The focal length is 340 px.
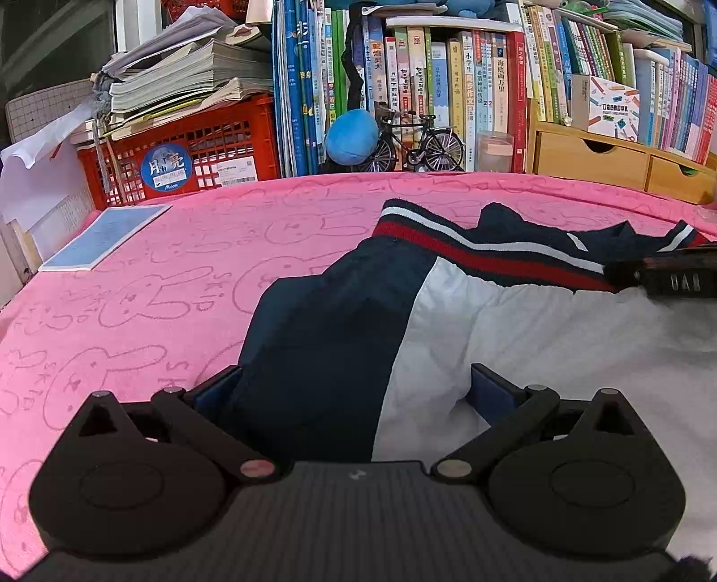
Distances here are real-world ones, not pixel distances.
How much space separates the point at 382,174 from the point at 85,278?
38.1 cm

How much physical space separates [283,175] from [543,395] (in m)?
0.424

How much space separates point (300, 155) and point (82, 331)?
0.342m

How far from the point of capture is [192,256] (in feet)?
0.933

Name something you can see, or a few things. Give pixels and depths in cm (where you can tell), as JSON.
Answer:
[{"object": "navy-and-white garment", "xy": [448, 313]}, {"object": "pink cover", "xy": [189, 269], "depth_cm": 26.5}, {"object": "red crate", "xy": [193, 150], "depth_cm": 40.5}, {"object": "blue booklet", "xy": [105, 236], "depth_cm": 36.2}]

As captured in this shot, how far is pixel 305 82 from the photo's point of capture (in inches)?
14.60

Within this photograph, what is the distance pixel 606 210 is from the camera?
0.328 m

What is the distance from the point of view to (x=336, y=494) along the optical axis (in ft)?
0.167

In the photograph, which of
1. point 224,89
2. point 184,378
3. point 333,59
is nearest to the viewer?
point 184,378

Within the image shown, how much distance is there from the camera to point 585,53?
1.142 feet

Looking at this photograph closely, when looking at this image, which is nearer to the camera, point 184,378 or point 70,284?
point 184,378

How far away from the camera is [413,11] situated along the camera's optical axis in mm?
333

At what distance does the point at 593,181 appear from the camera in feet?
1.303

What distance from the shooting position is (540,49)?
14.20 inches

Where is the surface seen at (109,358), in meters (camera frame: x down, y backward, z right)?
(0.047, -0.177, -0.168)

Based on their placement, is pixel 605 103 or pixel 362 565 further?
pixel 605 103

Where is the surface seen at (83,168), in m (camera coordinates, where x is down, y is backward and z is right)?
(-0.209, -0.402, -0.471)

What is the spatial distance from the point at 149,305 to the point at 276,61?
0.332 meters
